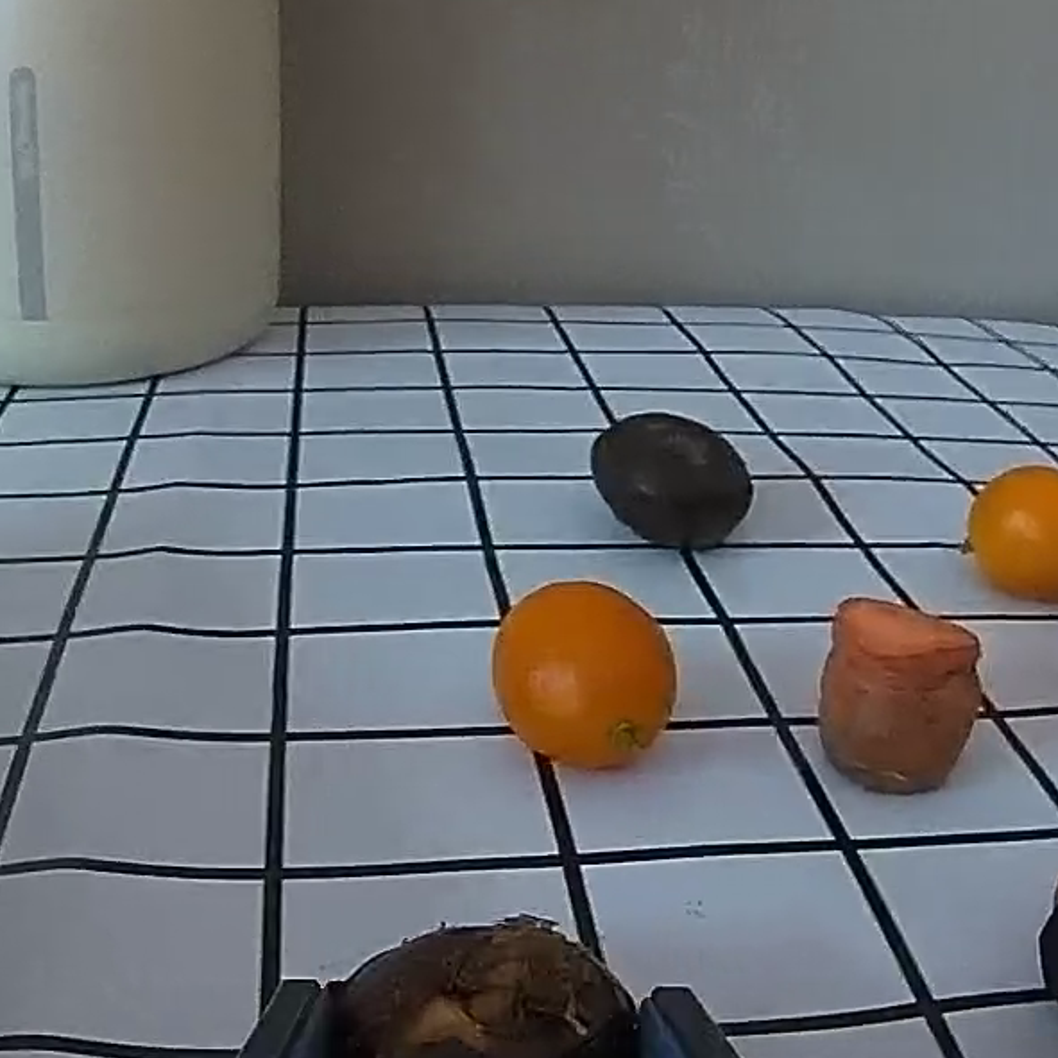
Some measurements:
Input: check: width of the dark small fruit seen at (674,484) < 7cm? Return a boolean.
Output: true
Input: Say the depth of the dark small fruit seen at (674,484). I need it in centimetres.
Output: 30.6cm
